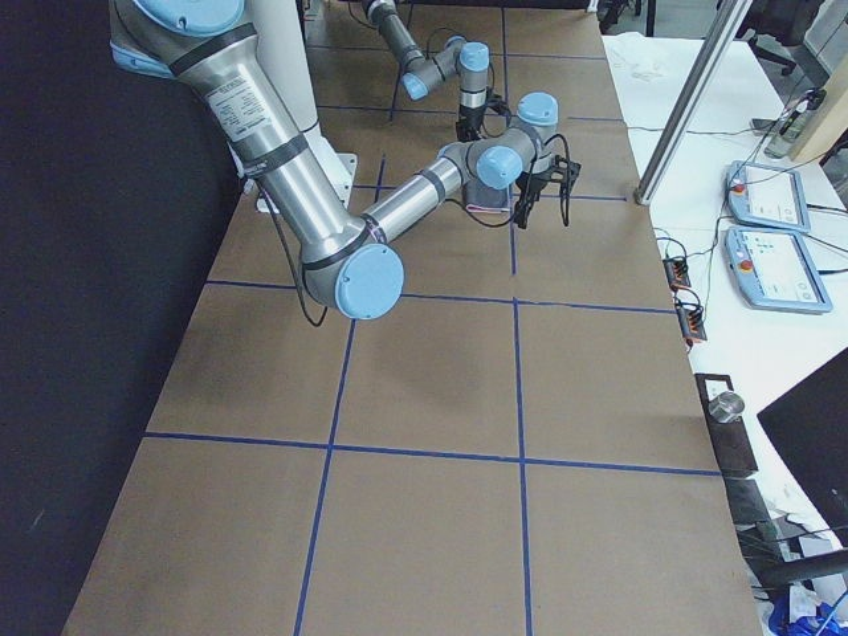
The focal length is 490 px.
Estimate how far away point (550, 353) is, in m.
1.156
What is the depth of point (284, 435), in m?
1.037
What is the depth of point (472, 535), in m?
0.927
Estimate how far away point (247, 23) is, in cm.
57.7
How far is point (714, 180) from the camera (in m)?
1.661
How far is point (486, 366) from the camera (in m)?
1.133
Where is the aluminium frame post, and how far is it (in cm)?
(724, 24), 102.5 cm
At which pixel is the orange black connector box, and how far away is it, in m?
(676, 268), 1.383 m
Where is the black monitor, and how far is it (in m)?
(808, 425), 0.883 m
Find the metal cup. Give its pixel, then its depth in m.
(724, 407), 1.084 m
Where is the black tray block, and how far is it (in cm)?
(730, 443), 106.6 cm
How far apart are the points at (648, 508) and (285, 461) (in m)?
0.728
